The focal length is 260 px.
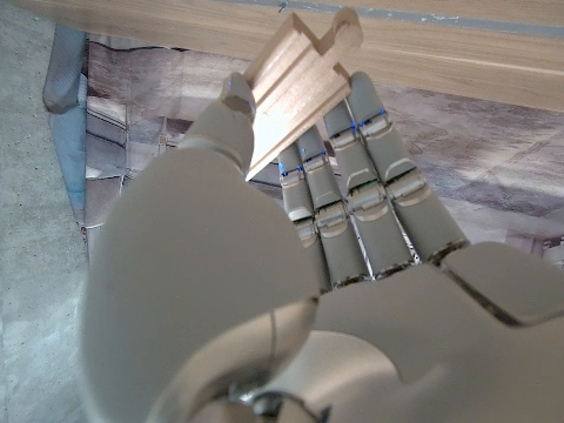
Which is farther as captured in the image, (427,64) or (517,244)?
(517,244)

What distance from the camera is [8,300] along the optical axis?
0.883 metres

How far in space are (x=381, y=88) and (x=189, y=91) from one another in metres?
0.492

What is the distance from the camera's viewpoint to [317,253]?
118mm

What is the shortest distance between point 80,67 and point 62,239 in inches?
20.45

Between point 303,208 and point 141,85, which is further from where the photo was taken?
point 141,85

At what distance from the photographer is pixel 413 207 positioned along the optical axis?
96 millimetres

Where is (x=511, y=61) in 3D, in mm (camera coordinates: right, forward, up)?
(300, 318, 179)

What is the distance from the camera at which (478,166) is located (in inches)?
18.79

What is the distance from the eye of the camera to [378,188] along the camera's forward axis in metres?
0.106

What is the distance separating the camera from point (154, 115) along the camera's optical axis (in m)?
0.798

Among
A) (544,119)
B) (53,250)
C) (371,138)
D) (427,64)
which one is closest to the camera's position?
(371,138)

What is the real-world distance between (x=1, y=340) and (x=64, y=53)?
32.71 inches

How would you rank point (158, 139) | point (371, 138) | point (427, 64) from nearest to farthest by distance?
point (371, 138)
point (427, 64)
point (158, 139)

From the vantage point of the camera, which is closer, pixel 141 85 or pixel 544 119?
pixel 544 119

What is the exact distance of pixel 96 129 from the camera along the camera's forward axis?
2.885 ft

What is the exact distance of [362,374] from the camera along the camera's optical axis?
4.9 cm

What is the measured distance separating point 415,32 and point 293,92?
29.7 cm

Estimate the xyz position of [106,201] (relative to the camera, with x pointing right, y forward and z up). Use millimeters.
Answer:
(-573, 923, 29)

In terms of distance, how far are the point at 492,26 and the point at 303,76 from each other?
0.944ft

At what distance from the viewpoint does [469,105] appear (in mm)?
488

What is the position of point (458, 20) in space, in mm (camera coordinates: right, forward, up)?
(193, 271, 190)
